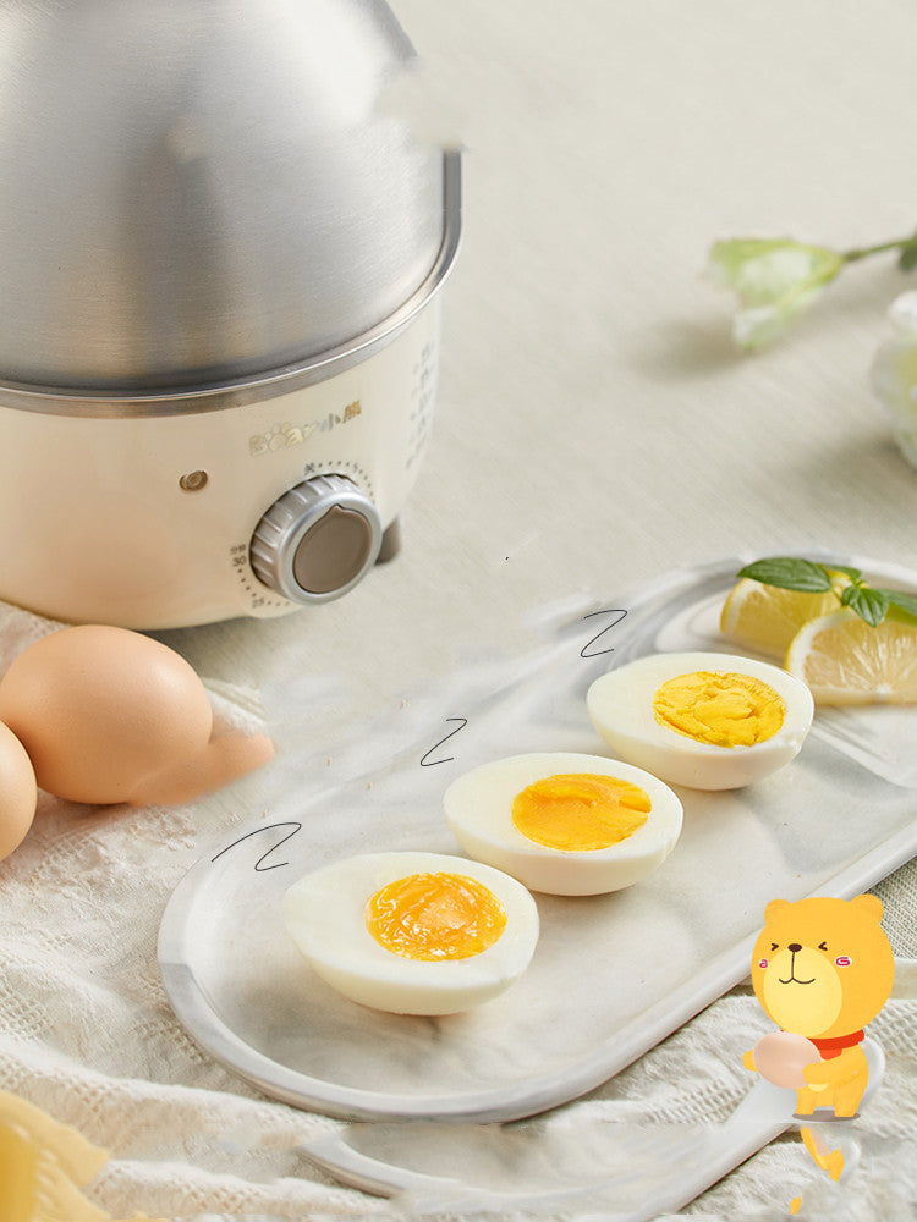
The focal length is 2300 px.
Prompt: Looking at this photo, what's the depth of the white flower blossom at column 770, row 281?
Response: 74.8 cm

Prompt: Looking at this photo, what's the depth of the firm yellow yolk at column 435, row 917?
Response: 50.7 cm

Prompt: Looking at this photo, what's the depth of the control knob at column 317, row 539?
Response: 56.8 cm

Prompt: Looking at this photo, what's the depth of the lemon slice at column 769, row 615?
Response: 60.6 cm

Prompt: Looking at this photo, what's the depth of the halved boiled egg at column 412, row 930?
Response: 50.4 cm

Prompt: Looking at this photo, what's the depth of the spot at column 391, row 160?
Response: 54.3 cm

